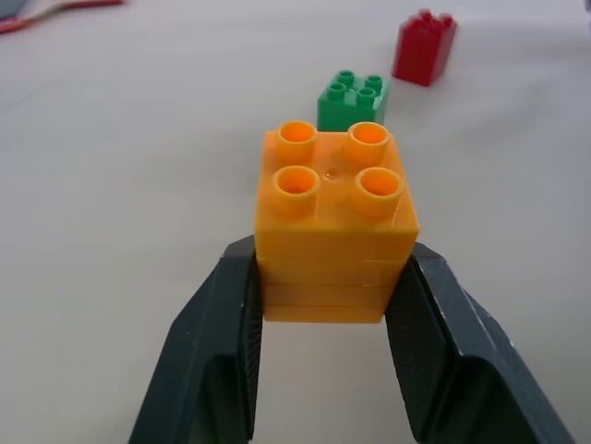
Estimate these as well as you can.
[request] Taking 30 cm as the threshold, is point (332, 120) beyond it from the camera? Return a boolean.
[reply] False
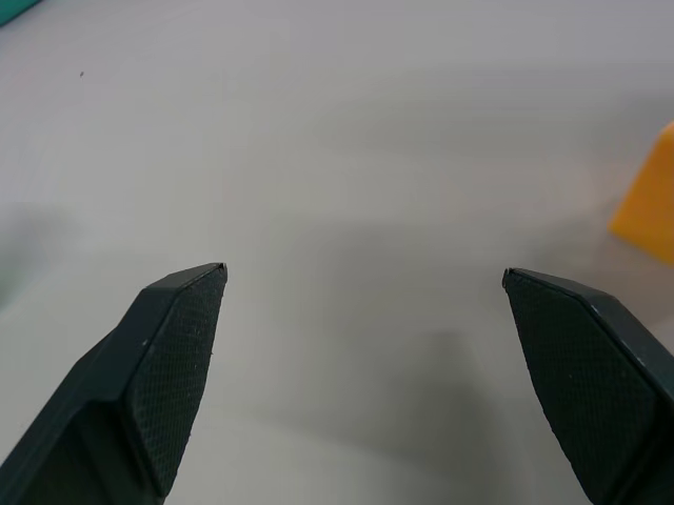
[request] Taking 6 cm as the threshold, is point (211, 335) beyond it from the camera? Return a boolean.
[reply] True
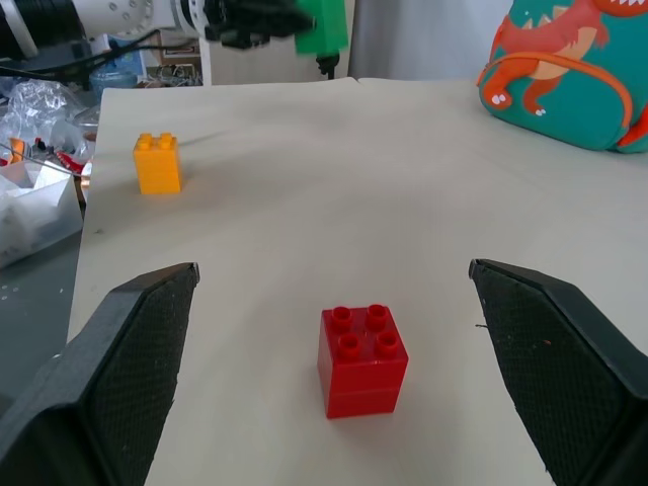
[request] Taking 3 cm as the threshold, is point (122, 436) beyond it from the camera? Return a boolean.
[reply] True
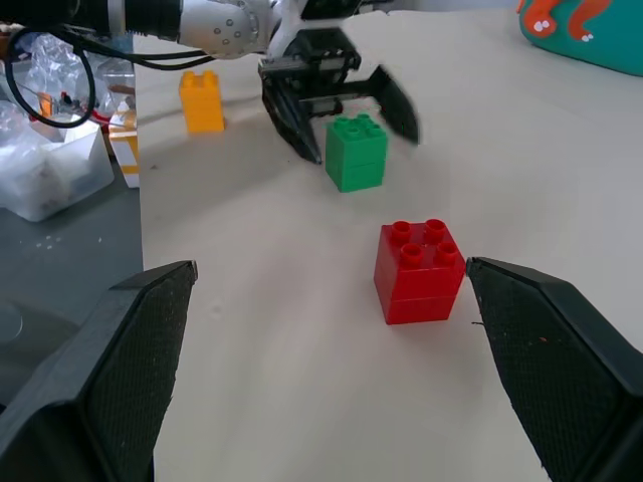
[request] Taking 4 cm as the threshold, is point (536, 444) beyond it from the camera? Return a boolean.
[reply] True
